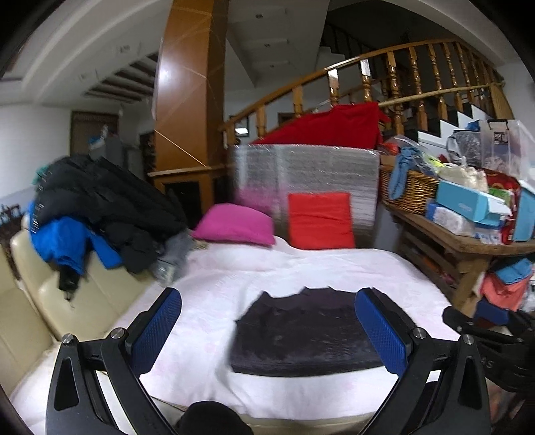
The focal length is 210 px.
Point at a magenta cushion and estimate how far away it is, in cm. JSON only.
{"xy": [227, 222], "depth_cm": 93.5}
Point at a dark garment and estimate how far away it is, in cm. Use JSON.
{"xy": [311, 333], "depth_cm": 45.6}
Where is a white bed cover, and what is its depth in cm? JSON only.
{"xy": [223, 280], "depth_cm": 79.9}
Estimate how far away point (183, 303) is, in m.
0.65
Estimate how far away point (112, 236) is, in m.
0.58
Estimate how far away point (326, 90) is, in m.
3.44
